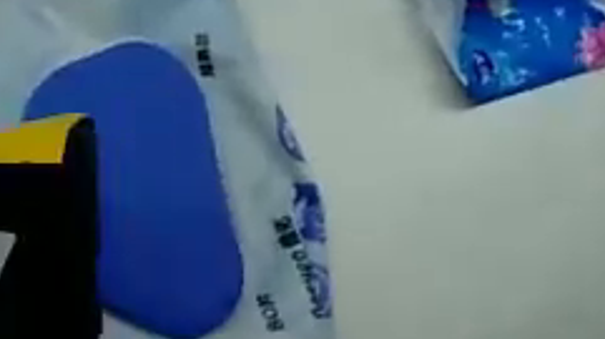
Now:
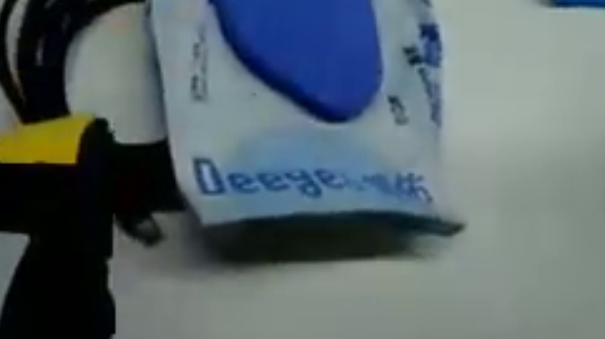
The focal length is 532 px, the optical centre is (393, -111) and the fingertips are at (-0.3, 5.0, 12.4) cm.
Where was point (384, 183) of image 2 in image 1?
out of view
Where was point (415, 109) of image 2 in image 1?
[292, 308]
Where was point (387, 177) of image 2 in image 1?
out of view
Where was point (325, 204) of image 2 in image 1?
out of view
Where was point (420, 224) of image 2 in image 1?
out of view
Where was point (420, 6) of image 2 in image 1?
[289, 161]
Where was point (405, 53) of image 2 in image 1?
[275, 230]
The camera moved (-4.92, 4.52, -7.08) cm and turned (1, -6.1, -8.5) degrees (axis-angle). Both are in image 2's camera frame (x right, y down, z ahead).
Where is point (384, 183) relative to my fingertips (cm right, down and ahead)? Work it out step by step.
In image 1: out of view, so can't triangulate
Estimated depth ≈ 16.9 cm
Right of the camera ≈ -0.3 cm
Down from the camera ≈ 10.5 cm
Offset = (right, down, depth) - fingertips = (-0.3, 10.5, 16.9) - (-0.3, 5.0, 12.4) = (0.0, 5.5, 4.5) cm
Between the fingers? no
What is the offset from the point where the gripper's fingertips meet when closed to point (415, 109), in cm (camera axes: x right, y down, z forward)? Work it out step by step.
In image 1: (292, 308)
Lens distortion: too large to triangulate
Estimated depth ≈ 20.7 cm
Right of the camera ≈ 0.9 cm
Down from the camera ≈ 9.1 cm
Offset = (right, down, depth) - fingertips = (0.9, 9.1, 20.7) - (-0.3, 5.0, 12.4) = (1.2, 4.1, 8.3) cm
Between the fingers? no
